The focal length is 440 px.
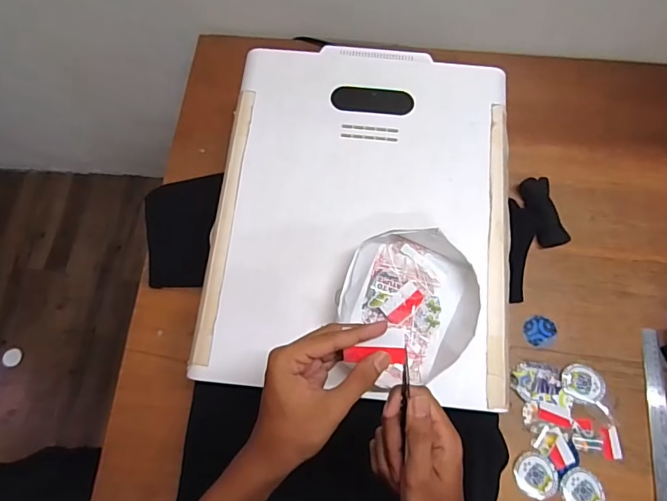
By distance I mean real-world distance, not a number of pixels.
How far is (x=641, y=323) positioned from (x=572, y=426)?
0.212 meters

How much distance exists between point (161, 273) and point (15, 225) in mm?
1292

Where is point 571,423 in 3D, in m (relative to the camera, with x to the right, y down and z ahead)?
(0.369, 0.269, 0.689)

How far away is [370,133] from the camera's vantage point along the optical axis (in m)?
0.654

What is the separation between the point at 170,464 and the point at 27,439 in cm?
108.1

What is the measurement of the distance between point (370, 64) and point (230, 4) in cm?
73.3

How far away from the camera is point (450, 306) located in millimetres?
570

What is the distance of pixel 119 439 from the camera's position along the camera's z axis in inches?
26.53

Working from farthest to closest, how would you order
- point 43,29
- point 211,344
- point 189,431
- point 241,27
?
point 43,29
point 241,27
point 189,431
point 211,344

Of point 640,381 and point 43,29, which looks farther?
point 43,29

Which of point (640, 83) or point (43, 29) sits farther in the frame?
point (43, 29)

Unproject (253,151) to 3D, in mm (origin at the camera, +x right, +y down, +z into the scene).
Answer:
(-117, -143, 646)

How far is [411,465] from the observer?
1.186 ft

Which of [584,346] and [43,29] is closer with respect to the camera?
[584,346]

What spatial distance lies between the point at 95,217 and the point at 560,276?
160.6 centimetres

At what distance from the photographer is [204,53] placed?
0.921 m

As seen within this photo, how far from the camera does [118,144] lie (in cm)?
176.6

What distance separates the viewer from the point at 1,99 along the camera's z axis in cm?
152.7

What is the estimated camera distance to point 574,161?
32.63 inches

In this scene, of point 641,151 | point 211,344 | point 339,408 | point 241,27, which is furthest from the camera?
point 241,27

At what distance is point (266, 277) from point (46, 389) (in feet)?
4.303

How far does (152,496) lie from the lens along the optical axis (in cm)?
66.0

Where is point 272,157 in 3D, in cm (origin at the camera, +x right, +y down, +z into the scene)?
(-8.8, -13.5, 64.4)
